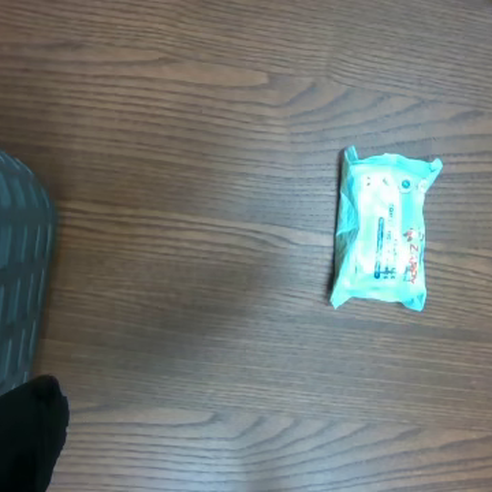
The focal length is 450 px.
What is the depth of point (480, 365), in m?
0.40
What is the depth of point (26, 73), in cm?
34.1
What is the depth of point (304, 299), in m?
0.38
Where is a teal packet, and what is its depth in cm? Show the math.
Pixel: (388, 179)
Edges: (375, 298), (393, 154)
Size in the image = √((393 - 375)² + (298 - 154)²) = 145 px
Real size ≈ 11.6 cm
Distance from the camera = focal length · real size / size in the image = 450 · 11.6 / 145 = 36.0 cm
